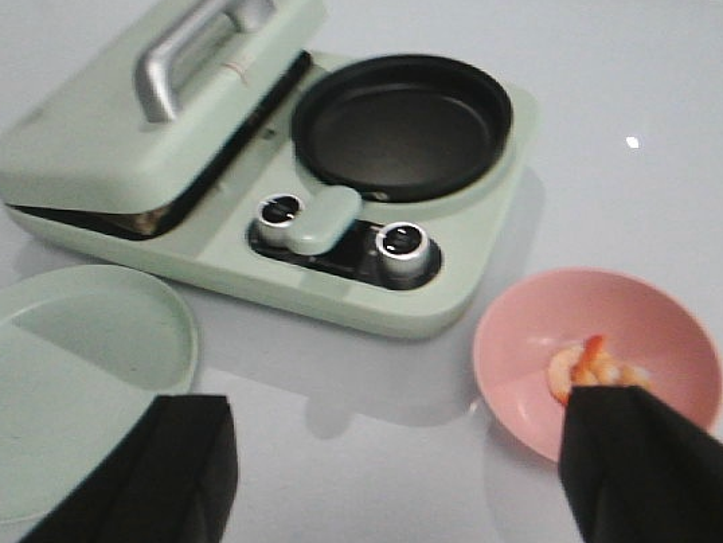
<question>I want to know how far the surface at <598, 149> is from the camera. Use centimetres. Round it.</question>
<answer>56</answer>
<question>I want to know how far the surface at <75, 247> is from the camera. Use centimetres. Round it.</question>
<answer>48</answer>
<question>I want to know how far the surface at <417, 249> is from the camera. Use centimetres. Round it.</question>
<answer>40</answer>
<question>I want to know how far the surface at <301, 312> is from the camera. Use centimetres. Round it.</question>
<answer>44</answer>
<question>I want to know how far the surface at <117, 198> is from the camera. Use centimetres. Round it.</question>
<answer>41</answer>
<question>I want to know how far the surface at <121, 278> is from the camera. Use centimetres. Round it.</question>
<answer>48</answer>
